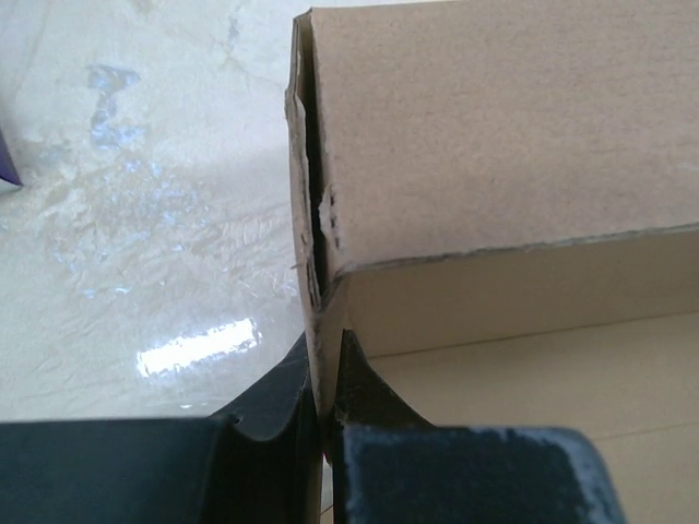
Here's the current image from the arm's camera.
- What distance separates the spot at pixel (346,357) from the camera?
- 11.0 centimetres.
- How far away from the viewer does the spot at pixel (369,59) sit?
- 8.3 centimetres.
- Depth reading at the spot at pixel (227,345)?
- 23.3 centimetres.
